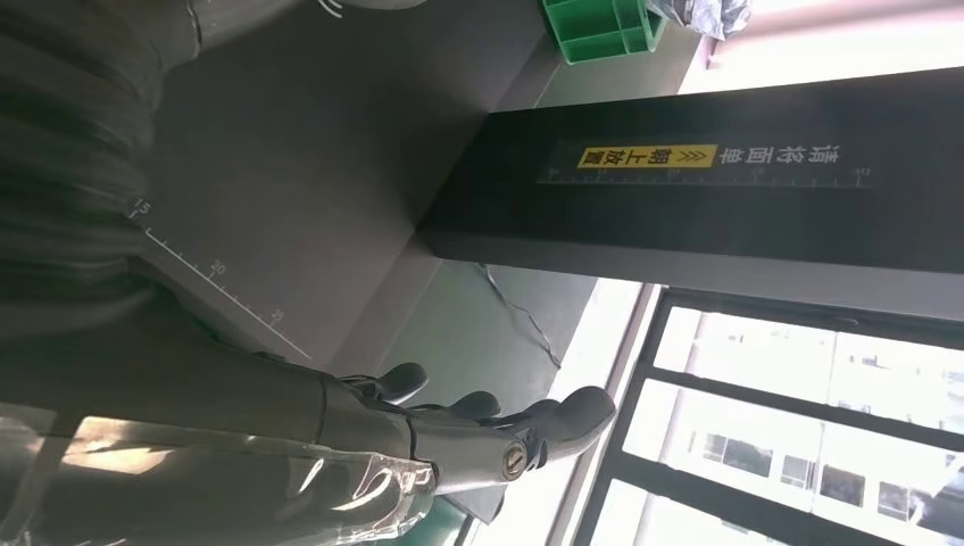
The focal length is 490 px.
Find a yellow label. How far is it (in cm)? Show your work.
Location: (691, 156)
Opposite edges: (582, 157), (714, 156)
Size in pixels = √((714 − 582)² + (157 − 156)²) = 132 px
Physical size ≈ 8.4 cm
Depth = focal length × physical size ÷ size in pixels = 490 × 8.4 ÷ 132 = 31.2 cm
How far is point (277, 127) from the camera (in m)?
0.28
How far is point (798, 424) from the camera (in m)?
2.10
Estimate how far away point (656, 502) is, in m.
2.17
